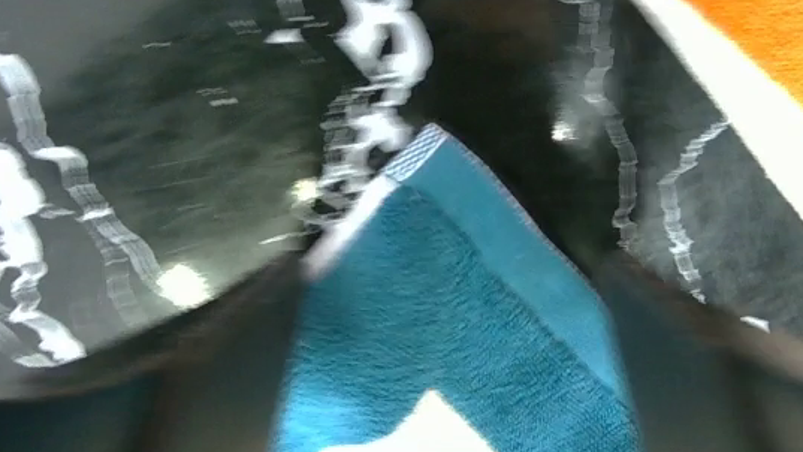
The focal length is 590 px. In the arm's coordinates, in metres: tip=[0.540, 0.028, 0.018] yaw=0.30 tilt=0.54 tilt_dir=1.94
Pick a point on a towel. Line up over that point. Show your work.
Towel: pixel (458, 412)
Spot straight below the gripper: (452, 260)
Gap right in the picture ≈ 0.001 m
Gap up in the picture ≈ -0.050 m
Picture right, in the arm's axes = (cos(yaw), sin(yaw)) = (cos(0.30), sin(0.30)) = (0.955, 0.296)
Picture up, in the arm's axes = (-sin(yaw), cos(yaw)) = (-0.296, 0.955)
Move = gap right × picture right + gap up × picture up = 0.001 × (0.955, 0.296) + (-0.050) × (-0.296, 0.955) = (0.016, -0.047) m
Goal = tip + move = (0.540, 0.028) + (0.016, -0.047) = (0.556, -0.019) m
Length of the move = √(0.016² + (-0.047)²) = 0.050 m
Lined up already (within 0.02 m)? 0.050 ≥ 0.02, so no
